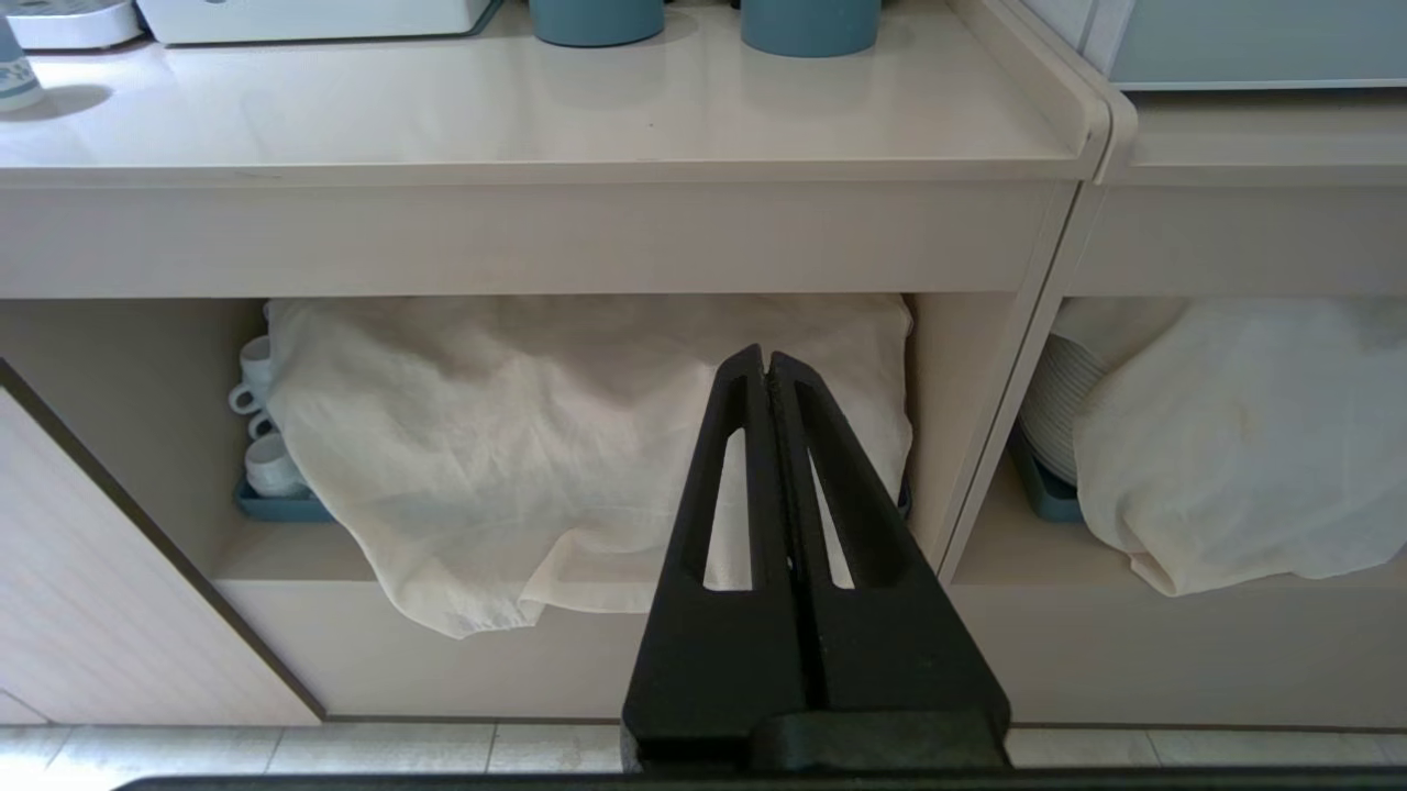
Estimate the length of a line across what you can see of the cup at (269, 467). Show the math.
Physical span ≈ 7.5 cm
Endpoints: (255, 441), (285, 497)
Apparent span = √((285 - 255)² + (497 - 441)²) = 64 px
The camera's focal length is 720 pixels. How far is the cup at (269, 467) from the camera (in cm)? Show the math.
Distance from the camera = focal length × physical span / apparent span = 720 × 7.5 / 64 = 84.4 cm
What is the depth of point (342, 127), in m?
0.502
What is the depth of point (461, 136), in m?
0.487
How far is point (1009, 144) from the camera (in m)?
0.462
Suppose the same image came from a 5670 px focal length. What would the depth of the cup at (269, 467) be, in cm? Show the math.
Distance from the camera = focal length × physical span / apparent span = 5670 × 7.5 / 64 = 664.5 cm
